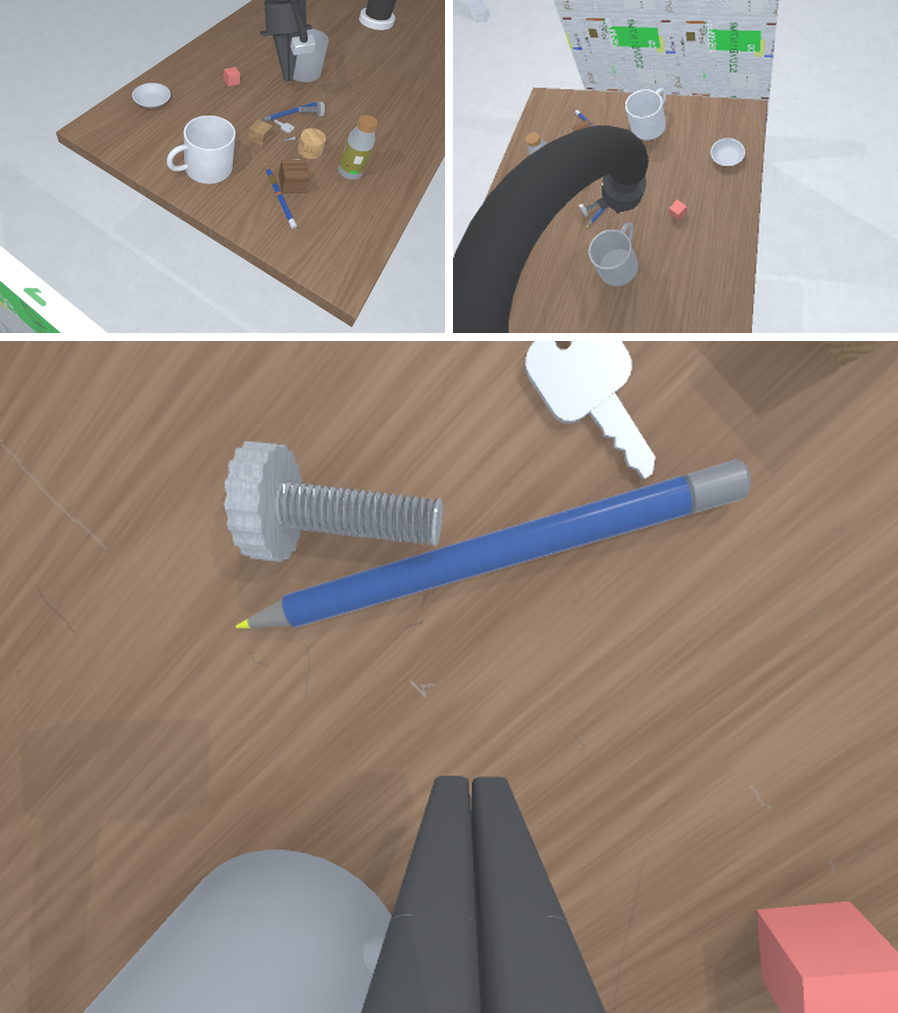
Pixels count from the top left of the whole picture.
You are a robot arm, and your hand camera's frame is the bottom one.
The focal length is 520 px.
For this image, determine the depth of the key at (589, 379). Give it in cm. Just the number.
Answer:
13.0
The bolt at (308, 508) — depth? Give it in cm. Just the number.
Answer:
13.1
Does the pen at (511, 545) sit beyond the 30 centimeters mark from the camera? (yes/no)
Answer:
no
